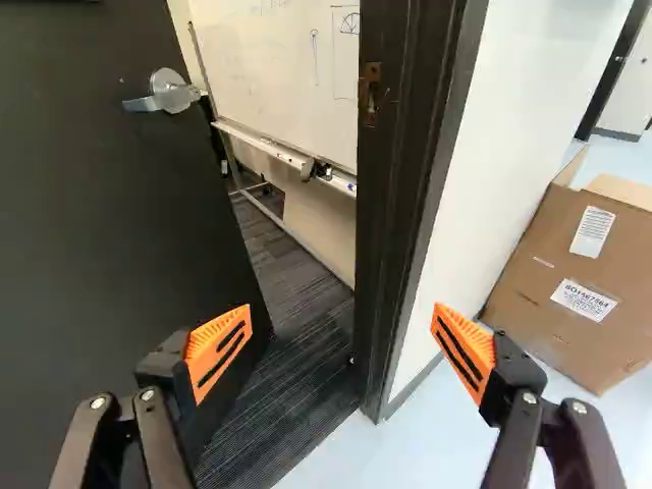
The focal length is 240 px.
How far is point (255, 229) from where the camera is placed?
1.886 m

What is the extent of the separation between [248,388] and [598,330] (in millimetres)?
1291

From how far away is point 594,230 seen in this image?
2.343 ft

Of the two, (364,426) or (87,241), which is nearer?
(87,241)

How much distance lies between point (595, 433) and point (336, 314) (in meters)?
1.197

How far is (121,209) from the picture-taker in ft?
1.490

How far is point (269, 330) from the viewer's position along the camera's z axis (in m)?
1.118

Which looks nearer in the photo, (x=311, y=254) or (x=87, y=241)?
(x=87, y=241)

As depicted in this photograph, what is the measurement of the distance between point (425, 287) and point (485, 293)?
25.91 inches

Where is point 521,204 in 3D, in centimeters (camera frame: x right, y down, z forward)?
(50.6, -13.9, 66.2)

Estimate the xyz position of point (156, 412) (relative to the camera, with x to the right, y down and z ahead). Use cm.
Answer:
(-7.3, 6.4, 9.7)

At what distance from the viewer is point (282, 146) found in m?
1.236

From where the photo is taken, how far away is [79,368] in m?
0.430

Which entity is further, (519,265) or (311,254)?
(311,254)

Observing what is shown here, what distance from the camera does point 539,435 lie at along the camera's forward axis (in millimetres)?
101

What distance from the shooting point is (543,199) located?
79.5 centimetres

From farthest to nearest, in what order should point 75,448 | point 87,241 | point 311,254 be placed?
1. point 311,254
2. point 87,241
3. point 75,448

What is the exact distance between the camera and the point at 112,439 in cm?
9.9

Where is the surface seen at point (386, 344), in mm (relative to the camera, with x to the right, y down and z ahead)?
(117, 207, 560)

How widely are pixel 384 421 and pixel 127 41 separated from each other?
121.1 cm

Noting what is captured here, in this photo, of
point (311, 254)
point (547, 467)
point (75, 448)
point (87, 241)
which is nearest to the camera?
point (75, 448)

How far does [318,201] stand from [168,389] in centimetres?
129.3

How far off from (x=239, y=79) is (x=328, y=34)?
0.751m
